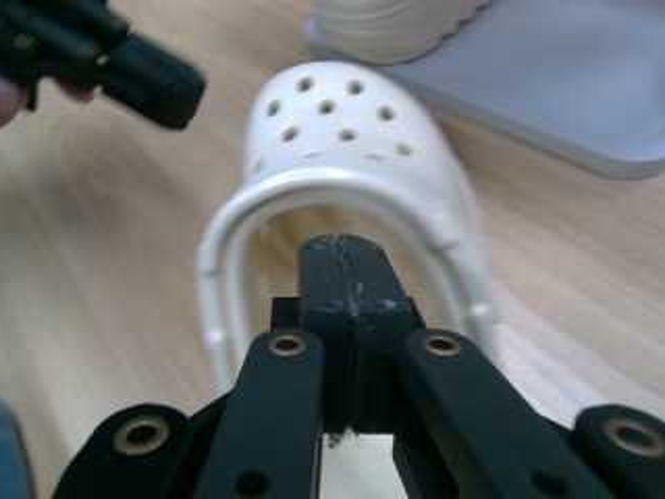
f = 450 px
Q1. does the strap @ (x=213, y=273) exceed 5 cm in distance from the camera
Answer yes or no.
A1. yes

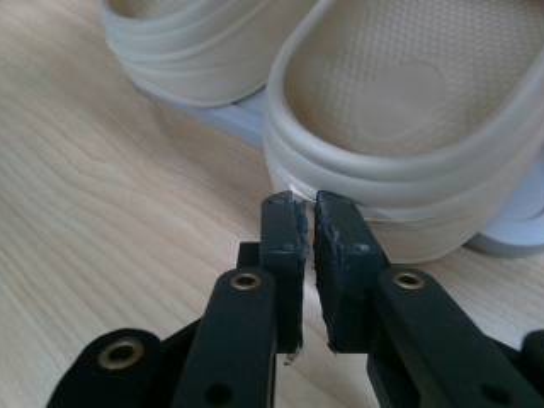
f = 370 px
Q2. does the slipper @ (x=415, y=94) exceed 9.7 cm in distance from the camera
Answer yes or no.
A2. yes

